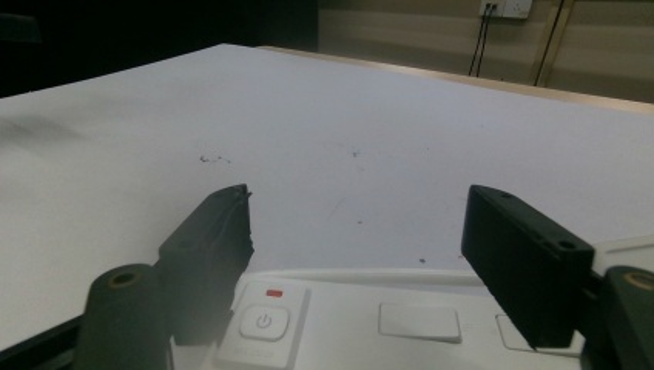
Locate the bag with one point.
The camera can't see the bag from here.
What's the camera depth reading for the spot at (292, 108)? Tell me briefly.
Close to 372 millimeters.
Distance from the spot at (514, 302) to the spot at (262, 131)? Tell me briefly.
Roughly 282 millimeters.
